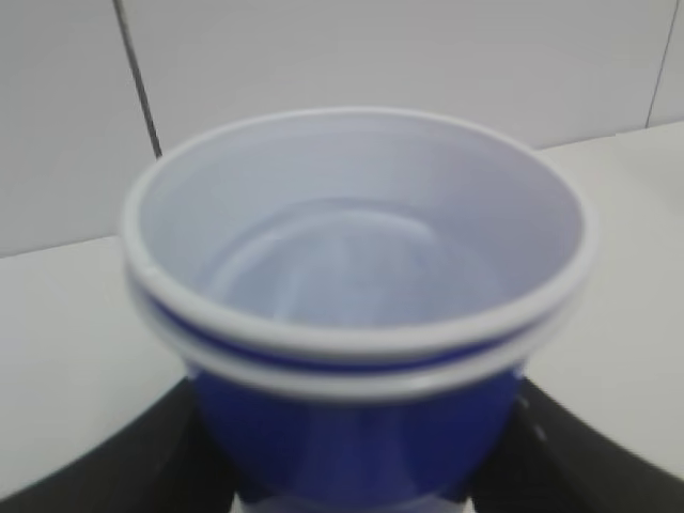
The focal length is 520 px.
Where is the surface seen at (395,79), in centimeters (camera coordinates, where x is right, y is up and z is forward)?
(3.8, 11.2, 36.9)

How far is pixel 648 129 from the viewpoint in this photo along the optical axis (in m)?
0.447

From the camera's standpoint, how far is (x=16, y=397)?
249 mm

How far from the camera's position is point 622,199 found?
358 millimetres

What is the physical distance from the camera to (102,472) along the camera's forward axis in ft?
0.230

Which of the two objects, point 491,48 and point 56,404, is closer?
point 56,404

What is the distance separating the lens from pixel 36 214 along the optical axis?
1.131ft

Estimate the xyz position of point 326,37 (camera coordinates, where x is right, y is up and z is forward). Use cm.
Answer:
(-1.0, 13.0, 34.1)

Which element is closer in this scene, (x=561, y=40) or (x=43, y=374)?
(x=43, y=374)

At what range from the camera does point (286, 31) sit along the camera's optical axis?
33.1cm

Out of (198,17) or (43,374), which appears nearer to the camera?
(43,374)

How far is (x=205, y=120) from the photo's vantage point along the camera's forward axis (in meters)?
0.345

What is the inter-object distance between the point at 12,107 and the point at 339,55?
0.656 feet

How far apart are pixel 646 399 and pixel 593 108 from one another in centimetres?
28.3

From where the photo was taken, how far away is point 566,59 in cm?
40.2

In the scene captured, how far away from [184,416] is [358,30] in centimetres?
30.9

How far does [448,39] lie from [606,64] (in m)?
0.142

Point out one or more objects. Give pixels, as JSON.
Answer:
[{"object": "cup", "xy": [352, 429]}]
